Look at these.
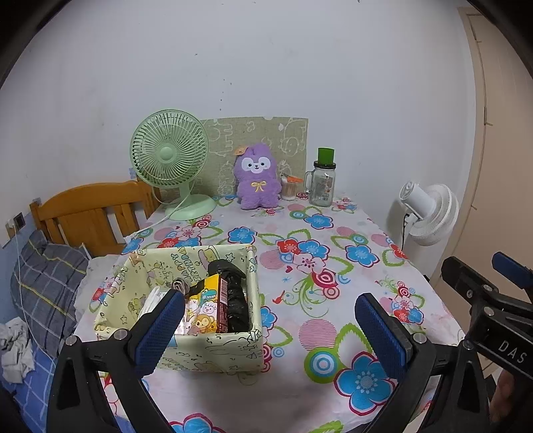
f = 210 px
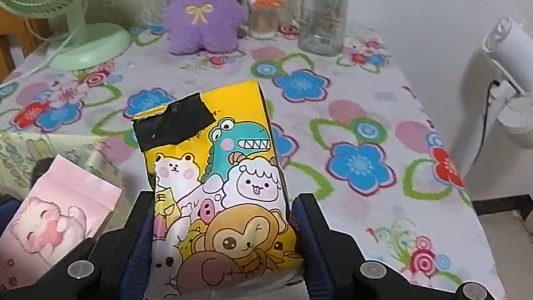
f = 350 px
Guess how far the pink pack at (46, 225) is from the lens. It's roughly 126 millimetres from the lens.
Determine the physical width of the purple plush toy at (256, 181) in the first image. Roughly 125 millimetres.
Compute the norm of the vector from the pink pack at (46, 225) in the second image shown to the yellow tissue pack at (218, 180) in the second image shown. Just about 78 millimetres.
